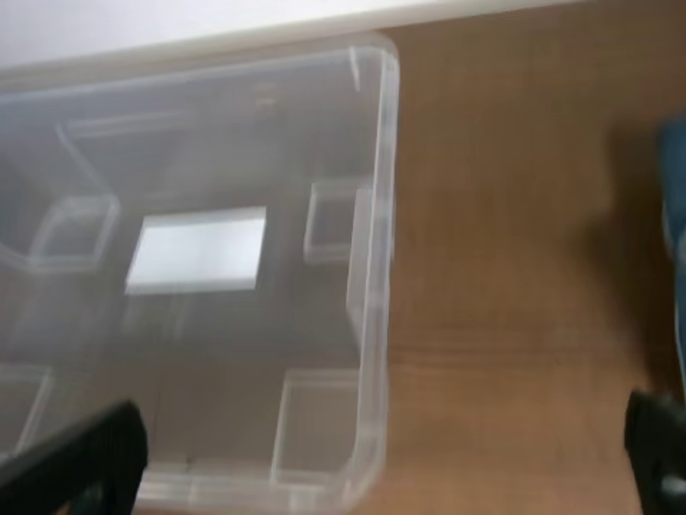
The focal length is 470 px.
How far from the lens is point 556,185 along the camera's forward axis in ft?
1.239

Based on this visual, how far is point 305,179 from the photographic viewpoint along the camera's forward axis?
1.402ft

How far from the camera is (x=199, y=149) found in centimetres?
40.9

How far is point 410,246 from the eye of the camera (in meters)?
0.380

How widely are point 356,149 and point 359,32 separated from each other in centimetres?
23.2

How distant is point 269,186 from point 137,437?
35.9 centimetres

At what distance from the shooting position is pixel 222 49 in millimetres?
586

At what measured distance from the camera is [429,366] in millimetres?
327

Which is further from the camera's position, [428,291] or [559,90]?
[559,90]

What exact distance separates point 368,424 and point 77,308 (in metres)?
0.344

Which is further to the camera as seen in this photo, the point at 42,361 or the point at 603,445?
the point at 42,361

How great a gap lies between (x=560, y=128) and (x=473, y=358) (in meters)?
0.231

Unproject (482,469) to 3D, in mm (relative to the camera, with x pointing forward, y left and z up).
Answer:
(287, -88, -133)

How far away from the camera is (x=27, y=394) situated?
1.271 feet

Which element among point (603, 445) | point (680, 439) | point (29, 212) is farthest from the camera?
point (29, 212)

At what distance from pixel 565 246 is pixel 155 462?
0.342 meters

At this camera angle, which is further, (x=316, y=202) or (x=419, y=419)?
(x=316, y=202)

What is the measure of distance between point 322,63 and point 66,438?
0.304 m

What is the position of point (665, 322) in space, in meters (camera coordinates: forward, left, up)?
(0.304, -0.220, -0.044)

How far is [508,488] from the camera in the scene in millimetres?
278

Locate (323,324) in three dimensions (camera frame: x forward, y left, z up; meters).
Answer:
(0.360, 0.014, -0.051)

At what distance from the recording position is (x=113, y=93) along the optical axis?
0.368 metres

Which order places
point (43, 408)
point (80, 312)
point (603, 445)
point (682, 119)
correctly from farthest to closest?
point (80, 312) > point (43, 408) > point (682, 119) > point (603, 445)
